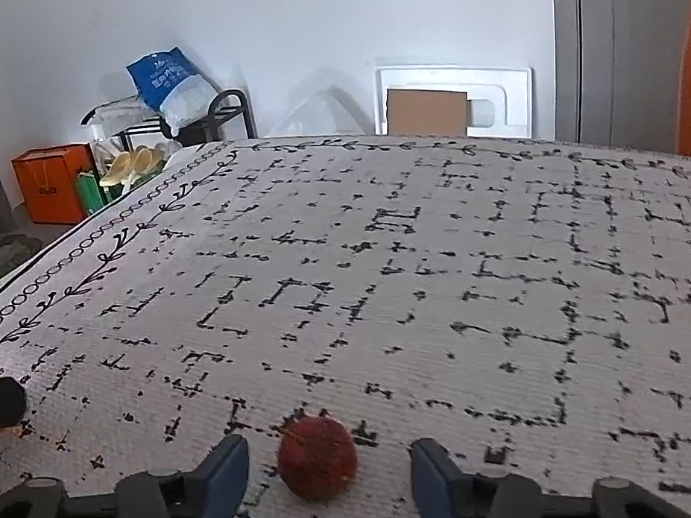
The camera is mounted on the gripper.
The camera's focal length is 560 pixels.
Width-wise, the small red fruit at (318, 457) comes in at 2.4 cm.
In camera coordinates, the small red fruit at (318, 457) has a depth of 16.3 cm.
